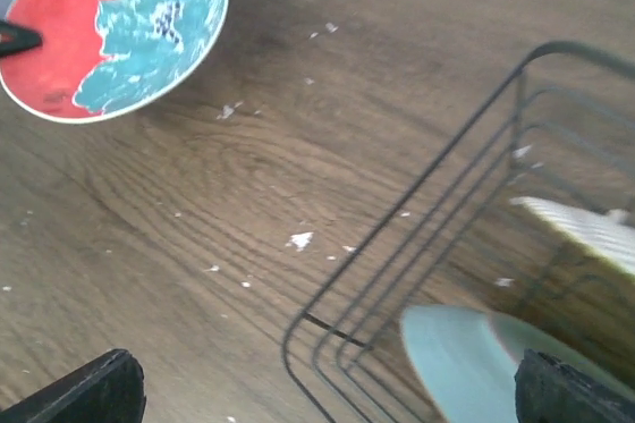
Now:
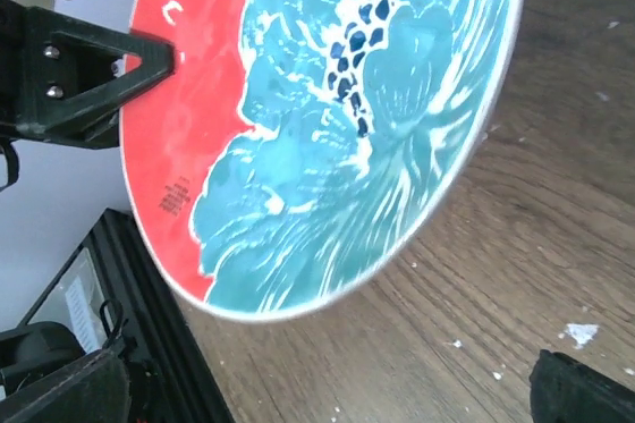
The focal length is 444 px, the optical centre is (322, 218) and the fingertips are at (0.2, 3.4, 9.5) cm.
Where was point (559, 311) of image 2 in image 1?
[286, 227]
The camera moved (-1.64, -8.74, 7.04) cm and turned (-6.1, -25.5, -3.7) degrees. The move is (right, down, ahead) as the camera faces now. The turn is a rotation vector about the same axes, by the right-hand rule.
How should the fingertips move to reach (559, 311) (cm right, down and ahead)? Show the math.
Match in image 1: (286, 227)
Lens distortion: small
With the camera's turn undone = (286, 227) rotated by (6.1, 25.5, 3.7) degrees = (493, 182)
Parallax in y = 182 - 311 = -129 px
Pixels from centre = 182 - 218 = -36 px
Depth = (focal length * move down - pixels from centre * move ahead) / parallax = (444 * (-8.74) - (-36) * 7.04) / (-129) = (-3880.56 - (-253.44)) / (-129) = -3627.12 / (-129) = 28.1 cm
Right of the camera ≈ 15.2 cm
Down from the camera ≈ 5.9 cm
From the fingertips = (right, down, depth) - fingertips = (15.2, 5.9, 28.1) - (0.2, 3.4, 9.5) = (15.0, 2.5, 18.6) cm
Would closing now pinch that exact spot? no
